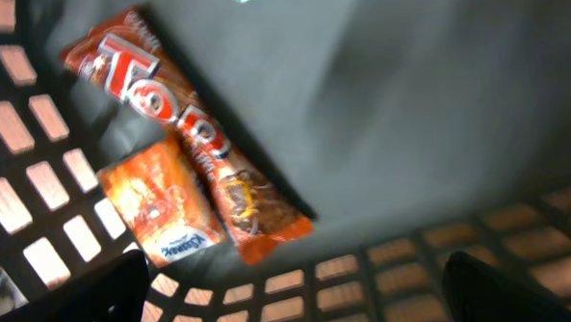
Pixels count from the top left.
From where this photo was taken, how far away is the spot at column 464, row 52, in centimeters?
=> 17.7cm
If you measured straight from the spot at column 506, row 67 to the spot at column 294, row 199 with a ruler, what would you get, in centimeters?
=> 15.2cm
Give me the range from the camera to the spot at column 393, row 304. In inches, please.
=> 6.5in
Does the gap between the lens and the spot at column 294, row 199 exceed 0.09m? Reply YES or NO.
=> YES
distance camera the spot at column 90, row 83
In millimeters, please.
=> 202mm
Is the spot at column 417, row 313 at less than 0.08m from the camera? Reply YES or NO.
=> NO
